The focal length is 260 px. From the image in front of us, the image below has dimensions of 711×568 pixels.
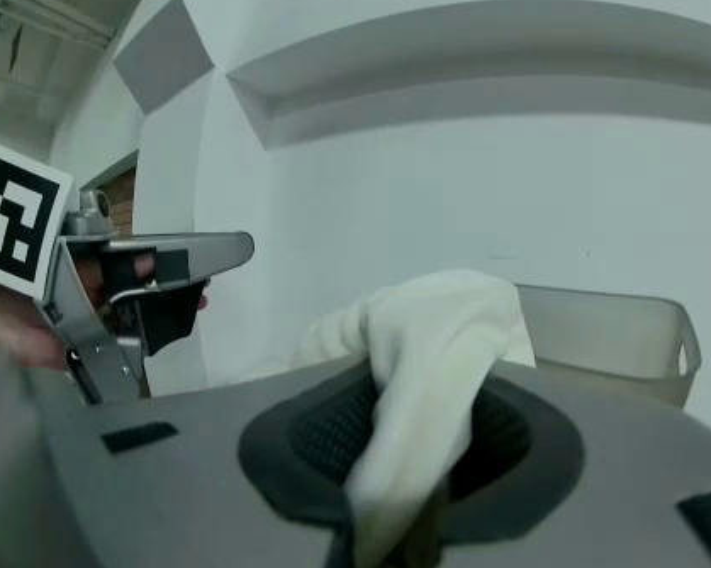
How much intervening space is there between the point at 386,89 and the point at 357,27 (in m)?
0.157

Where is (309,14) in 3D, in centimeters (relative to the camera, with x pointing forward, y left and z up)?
(35.3, 13.0, 53.0)

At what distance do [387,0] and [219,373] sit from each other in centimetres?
84.5

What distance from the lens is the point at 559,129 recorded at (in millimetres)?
329

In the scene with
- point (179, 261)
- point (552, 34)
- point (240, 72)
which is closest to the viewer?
point (179, 261)

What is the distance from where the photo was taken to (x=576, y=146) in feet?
1.056

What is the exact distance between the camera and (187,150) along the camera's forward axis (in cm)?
50.3

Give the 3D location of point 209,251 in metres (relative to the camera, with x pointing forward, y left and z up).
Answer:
(0.177, 0.104, 0.019)

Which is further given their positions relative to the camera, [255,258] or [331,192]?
[255,258]

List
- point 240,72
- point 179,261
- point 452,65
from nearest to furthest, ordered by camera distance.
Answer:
point 179,261 → point 452,65 → point 240,72

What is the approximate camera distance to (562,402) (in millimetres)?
59

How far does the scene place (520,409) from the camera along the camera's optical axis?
0.206ft

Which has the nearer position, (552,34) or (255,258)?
(552,34)

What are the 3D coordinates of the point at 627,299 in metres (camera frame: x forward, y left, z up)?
(0.239, -0.369, -0.044)

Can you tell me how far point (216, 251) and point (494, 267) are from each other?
445 millimetres

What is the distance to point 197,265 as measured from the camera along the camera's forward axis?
172 mm

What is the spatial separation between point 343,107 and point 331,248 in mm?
335

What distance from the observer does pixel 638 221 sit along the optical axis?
11.51 inches

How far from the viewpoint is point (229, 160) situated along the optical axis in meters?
0.552

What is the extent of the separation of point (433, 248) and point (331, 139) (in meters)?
0.348

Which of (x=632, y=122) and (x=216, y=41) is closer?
(x=632, y=122)

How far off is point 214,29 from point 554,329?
3.118 feet

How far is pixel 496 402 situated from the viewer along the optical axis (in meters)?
0.073
